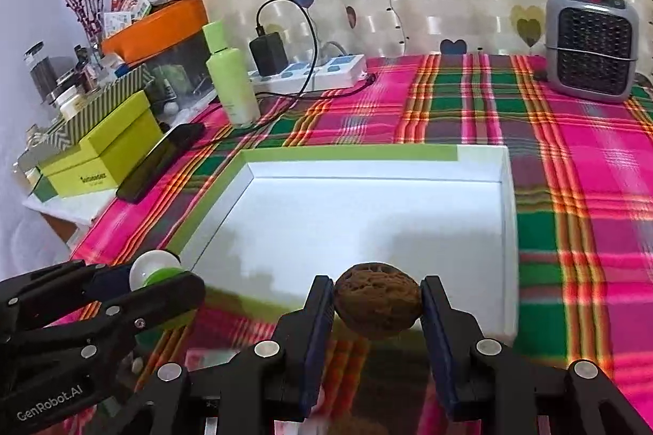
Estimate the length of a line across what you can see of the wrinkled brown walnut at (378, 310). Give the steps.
True size ≈ 2.8 cm
Edges: (375, 261), (381, 339)
Apparent size = √((381 − 375)² + (339 − 261)²) = 78 px
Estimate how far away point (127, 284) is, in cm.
13.6
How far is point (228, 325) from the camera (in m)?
0.199
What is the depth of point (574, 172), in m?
0.243
